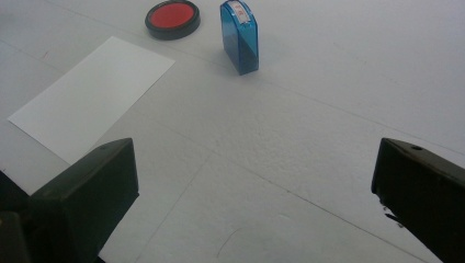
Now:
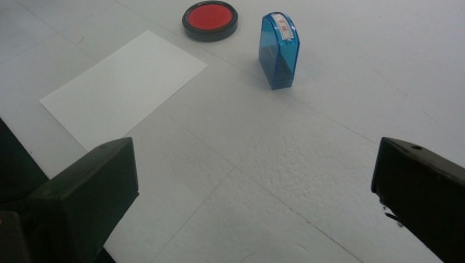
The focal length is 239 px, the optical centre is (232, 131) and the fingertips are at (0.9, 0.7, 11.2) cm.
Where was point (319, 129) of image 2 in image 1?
[289, 105]
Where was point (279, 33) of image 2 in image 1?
[236, 18]
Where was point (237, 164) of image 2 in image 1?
[214, 149]
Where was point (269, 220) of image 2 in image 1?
[250, 196]
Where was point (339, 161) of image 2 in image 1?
[311, 131]
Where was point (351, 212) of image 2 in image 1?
[327, 175]
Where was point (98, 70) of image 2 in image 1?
[65, 81]
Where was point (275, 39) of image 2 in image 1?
[234, 25]
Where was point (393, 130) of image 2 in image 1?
[359, 96]
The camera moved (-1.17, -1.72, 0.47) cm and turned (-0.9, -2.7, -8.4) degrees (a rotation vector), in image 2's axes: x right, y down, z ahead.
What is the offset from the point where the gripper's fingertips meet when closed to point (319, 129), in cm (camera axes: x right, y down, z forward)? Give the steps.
Match in image 1: (289, 105)
Lens distortion: small
Corrected for the turn = (289, 105) rotated by (0.9, 2.7, 8.4) degrees = (305, 110)
Parallax in y = 110 − 129 = -19 px
Pixels from centre = 110 − 131 = -21 px
Depth = (focal length × move down − pixels from centre × move ahead) / parallax = (239 × (-1.72) − (-21) × 0.47) / (-19) = (-411.08 − (-9.87)) / (-19) = -401.21 / (-19) = 21.1 cm
Right of the camera = (x − centre x) × depth / focal length = (319 − 232) × 21.1 / 239 = 7.7 cm
Down from the camera = (y − centre y) × depth / focal length = (129 − 131) × 21.1 / 239 = -0.2 cm
Offset = (right, down, depth) − fingertips = (7.7, -0.2, 21.1) − (0.9, 0.7, 11.2) = (6.8, -0.9, 9.9) cm
Between the fingers? no
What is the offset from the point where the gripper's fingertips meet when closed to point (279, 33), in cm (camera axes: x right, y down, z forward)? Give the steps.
Match in image 1: (236, 18)
Lens distortion: small
Corrected for the turn = (236, 18) rotated by (0.9, 2.7, 8.4) degrees = (264, 16)
Parallax in y = 16 − 33 = -17 px
Pixels from centre = 16 − 131 = -115 px
Depth = (focal length × move down − pixels from centre × move ahead) / parallax = (239 × (-1.72) − (-115) × 0.47) / (-17) = (-411.08 − (-54.05)) / (-17) = -357.03 / (-17) = 21.0 cm
Right of the camera = (x − centre x) × depth / focal length = (279 − 232) × 21.0 / 239 = 4.1 cm
Down from the camera = (y − centre y) × depth / focal length = (33 − 131) × 21.0 / 239 = -8.6 cm
Offset = (right, down, depth) − fingertips = (4.1, -8.6, 21.0) − (0.9, 0.7, 11.2) = (3.2, -9.3, 9.8) cm
Between the fingers? no
